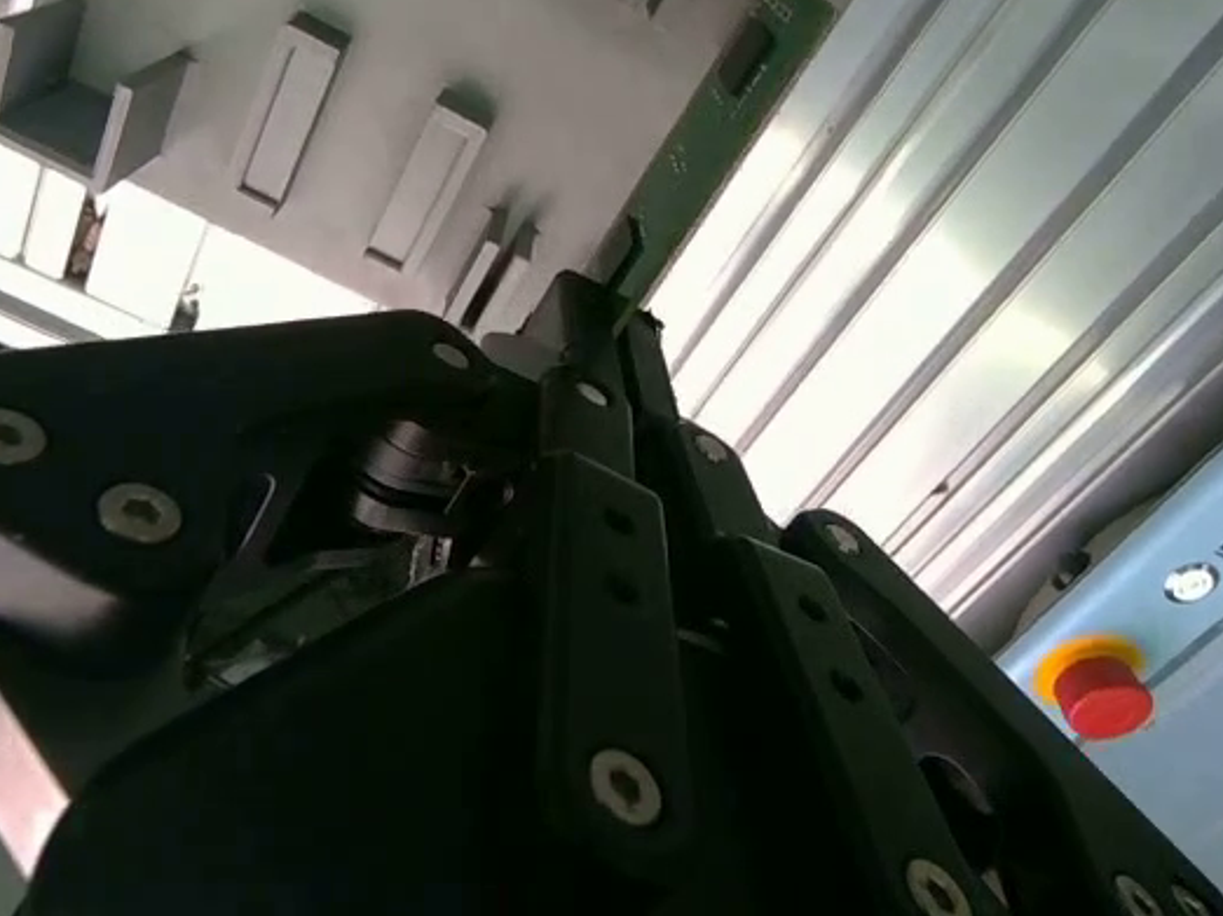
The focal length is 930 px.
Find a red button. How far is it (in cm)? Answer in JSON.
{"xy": [1107, 701], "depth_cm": 32.0}
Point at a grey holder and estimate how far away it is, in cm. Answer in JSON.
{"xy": [97, 137], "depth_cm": 26.8}
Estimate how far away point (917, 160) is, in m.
0.286
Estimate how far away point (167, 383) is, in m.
0.086
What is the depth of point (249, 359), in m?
0.095
